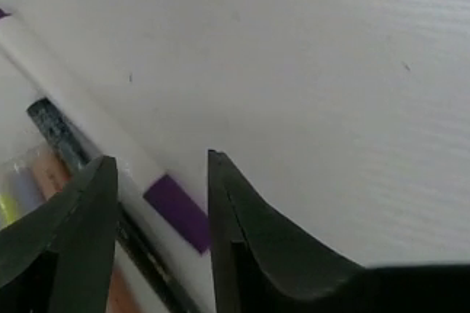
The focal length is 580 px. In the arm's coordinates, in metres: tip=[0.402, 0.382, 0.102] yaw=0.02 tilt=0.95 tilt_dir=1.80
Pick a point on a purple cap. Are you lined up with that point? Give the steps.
Purple cap: at (168, 197)
Spot straight below the gripper: (215, 152)
Gap right in the picture: about -0.018 m
Gap up in the picture: about -0.017 m
Picture right, in the arm's axes = (cos(yaw), sin(yaw)) = (cos(0.02), sin(0.02)) = (1.000, 0.020)
Picture up, in the arm's axes = (-sin(yaw), cos(yaw)) = (-0.020, 1.000)
Move = gap right * picture right + gap up * picture up = -0.018 * (1.000, 0.020) + (-0.017) * (-0.020, 1.000) = (-0.018, -0.017) m
New position = tip + move = (0.402, 0.382) + (-0.018, -0.017) = (0.384, 0.365) m
Length of the move = sqrt((-0.018)^2 + (-0.017)^2) = 0.025 m
Lined up (within 0.02 m)? 0.025 >= 0.02, so no
